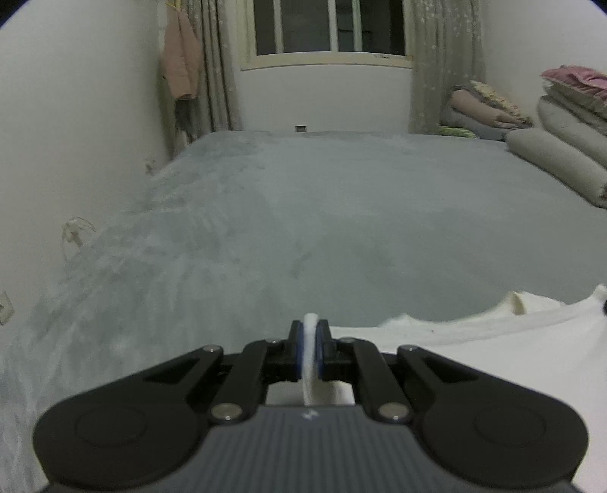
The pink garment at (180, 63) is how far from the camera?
141.4 cm, roughly.
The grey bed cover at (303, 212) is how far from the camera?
46.4 cm, roughly.
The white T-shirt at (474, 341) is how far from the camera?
20.8 cm, roughly.
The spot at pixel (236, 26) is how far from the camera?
159.8 cm, roughly.
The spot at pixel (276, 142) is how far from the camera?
96.7 cm, roughly.
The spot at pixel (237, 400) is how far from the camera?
6.5 cm, roughly.
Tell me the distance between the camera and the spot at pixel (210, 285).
About 31.2 cm from the camera.
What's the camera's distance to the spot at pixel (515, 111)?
About 135.5 cm.
